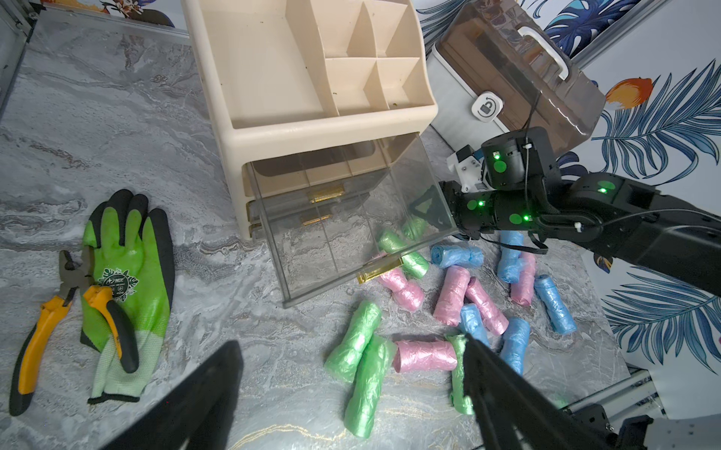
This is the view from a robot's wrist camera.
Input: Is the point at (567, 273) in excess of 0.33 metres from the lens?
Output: yes
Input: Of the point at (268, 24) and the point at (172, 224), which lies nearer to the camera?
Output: point at (268, 24)
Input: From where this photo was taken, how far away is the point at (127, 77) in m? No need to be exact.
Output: 0.42
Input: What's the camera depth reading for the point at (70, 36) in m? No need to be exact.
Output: 0.41
